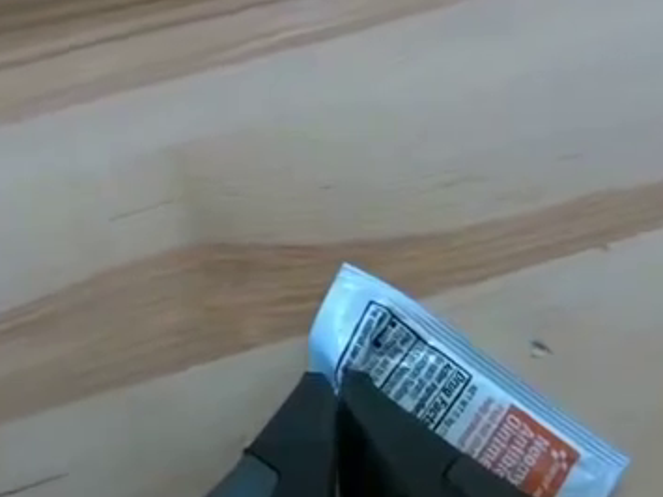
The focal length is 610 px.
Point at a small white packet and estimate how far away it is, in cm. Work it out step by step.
Position in the image: (380, 337)
Edge pixels: (319, 310), (616, 480)
Apparent size = √((616 − 319)² + (480 − 310)²) = 342 px
True size ≈ 6.1 cm
Depth = focal length × true size ÷ apparent size = 610 × 6.1 ÷ 342 = 10.9 cm
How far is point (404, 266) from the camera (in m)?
0.114
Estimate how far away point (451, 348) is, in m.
0.109
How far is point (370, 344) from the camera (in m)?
0.108
